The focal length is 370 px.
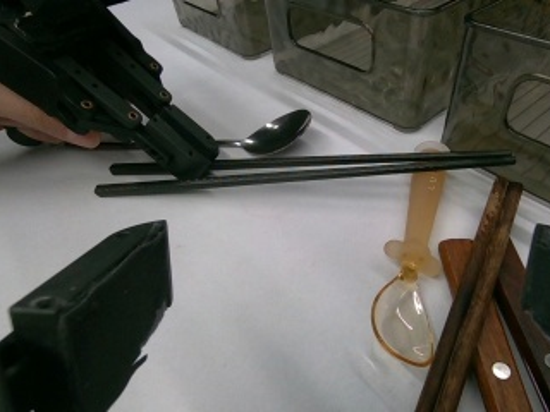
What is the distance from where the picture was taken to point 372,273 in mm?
171

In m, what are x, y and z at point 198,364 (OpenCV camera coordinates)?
(-0.031, 0.065, 0.156)

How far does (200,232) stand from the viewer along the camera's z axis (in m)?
0.207

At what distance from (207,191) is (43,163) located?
13.4 cm

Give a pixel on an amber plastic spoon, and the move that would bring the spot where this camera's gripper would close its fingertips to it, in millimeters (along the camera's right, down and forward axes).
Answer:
(411, 284), offset (41, 27, 47)

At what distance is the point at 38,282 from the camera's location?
0.201 metres

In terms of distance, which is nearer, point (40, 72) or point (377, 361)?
point (377, 361)

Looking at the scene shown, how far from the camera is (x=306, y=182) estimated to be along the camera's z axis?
22.1 centimetres

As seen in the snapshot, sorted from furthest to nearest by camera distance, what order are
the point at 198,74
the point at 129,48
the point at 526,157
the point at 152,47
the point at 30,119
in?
the point at 152,47, the point at 198,74, the point at 129,48, the point at 30,119, the point at 526,157

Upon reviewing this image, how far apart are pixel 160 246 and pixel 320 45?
0.236 meters

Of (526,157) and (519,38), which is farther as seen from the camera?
(526,157)

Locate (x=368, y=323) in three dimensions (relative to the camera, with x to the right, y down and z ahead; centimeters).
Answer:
(4.0, 5.0, 15.5)

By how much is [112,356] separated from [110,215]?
7.00 inches

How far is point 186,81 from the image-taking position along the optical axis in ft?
1.109

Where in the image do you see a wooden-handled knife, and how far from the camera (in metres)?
(506, 361), 0.127 metres

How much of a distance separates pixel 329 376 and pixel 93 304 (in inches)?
4.28

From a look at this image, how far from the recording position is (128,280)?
0.226 ft

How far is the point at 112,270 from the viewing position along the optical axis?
2.57 inches

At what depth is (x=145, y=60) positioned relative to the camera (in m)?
0.240
